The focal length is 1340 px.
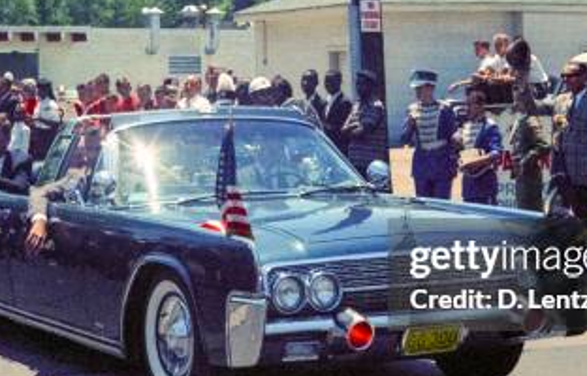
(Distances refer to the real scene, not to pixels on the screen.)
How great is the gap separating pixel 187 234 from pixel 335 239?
0.76 metres

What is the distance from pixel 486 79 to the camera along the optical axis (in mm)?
11593

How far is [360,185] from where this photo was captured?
26.3 ft

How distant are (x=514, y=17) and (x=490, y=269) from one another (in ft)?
79.9

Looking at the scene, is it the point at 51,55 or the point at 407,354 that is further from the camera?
the point at 51,55

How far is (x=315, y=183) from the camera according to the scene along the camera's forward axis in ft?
26.0

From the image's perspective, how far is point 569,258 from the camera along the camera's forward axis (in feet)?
23.3

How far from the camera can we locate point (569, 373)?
306 inches

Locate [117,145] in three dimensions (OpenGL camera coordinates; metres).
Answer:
(-1.03, 0.25, -7.87)

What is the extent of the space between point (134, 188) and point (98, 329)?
0.83 m

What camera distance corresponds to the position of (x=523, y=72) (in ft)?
33.8

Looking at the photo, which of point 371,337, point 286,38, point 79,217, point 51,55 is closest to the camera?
point 371,337

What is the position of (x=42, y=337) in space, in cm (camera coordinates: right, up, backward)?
(-171, -102, -917)

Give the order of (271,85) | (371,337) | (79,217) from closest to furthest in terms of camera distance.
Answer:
1. (371,337)
2. (79,217)
3. (271,85)

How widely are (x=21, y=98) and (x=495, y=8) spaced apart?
14.7 meters

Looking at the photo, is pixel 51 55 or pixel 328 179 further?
pixel 51 55

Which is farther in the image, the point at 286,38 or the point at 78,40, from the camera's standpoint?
the point at 78,40

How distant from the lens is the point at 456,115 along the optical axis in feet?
38.2

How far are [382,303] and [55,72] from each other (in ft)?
130

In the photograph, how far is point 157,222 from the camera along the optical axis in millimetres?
6963

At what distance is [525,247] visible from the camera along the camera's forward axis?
684 centimetres

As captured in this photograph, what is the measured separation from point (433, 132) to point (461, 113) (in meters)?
0.94

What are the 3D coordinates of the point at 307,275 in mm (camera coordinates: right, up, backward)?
(66, -409, -6283)
